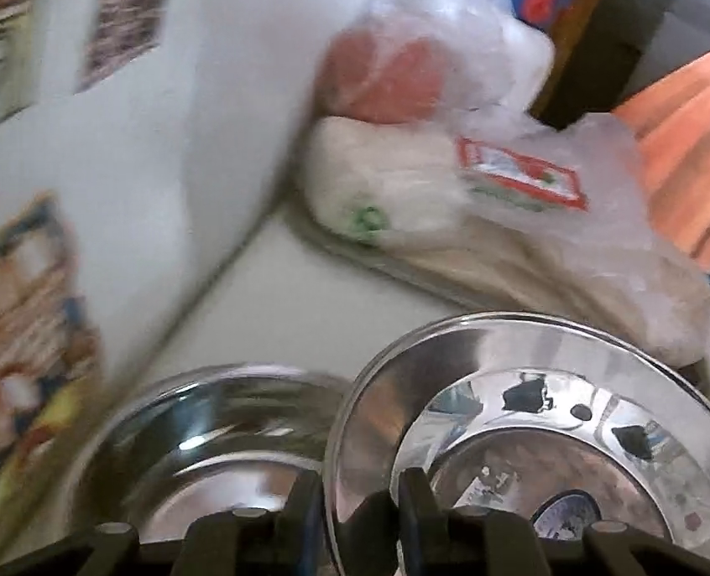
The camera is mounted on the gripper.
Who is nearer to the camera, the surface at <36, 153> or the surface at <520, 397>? The surface at <36, 153>
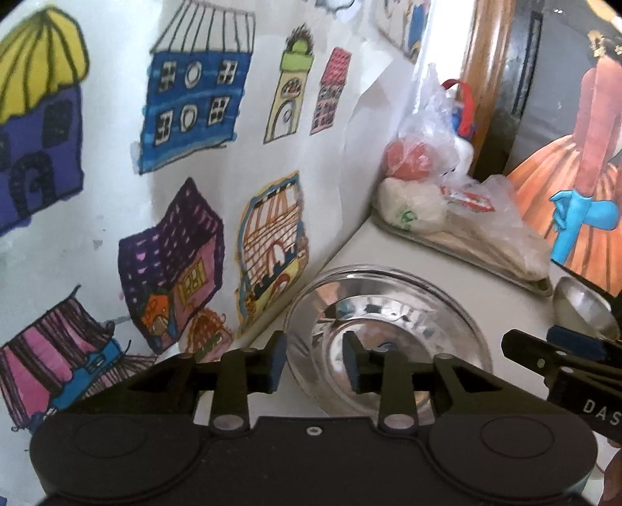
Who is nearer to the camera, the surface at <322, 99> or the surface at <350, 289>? The surface at <322, 99>
